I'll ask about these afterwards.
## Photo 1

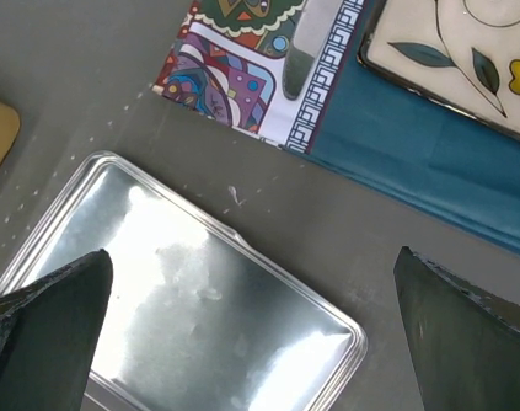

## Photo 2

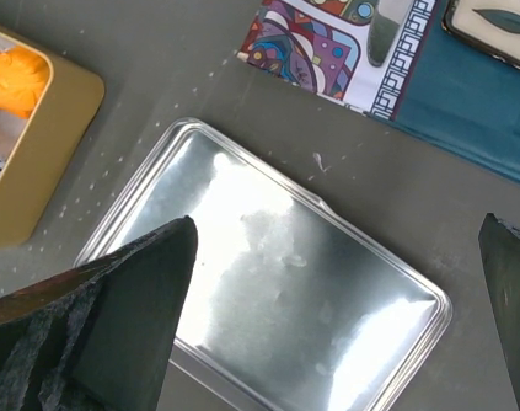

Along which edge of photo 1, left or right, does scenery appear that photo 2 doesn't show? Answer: right
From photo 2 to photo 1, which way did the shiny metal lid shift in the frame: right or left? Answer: left
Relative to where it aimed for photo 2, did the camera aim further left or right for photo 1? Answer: right
